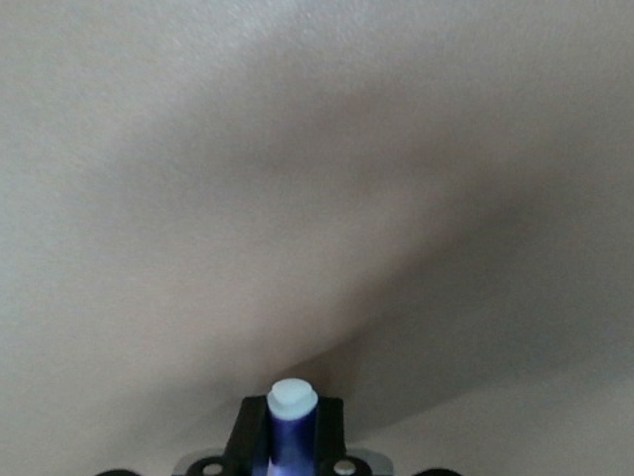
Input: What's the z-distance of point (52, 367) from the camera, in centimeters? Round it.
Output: 17 cm
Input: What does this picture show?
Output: A black gripper holds a blue-purple cylindrical object with a white end in front of a plain, pale surface marked by soft shadows.
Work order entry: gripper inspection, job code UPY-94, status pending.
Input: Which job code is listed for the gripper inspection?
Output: The job code is UPY-94.
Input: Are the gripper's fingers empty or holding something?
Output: They are holding something.
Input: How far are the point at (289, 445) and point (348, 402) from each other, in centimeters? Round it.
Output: 2 cm
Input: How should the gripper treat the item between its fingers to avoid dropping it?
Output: It should keep a steady, gentle grip on both sides of the item and avoid opening its fingers early.
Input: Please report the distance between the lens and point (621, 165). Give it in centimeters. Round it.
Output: 13 cm
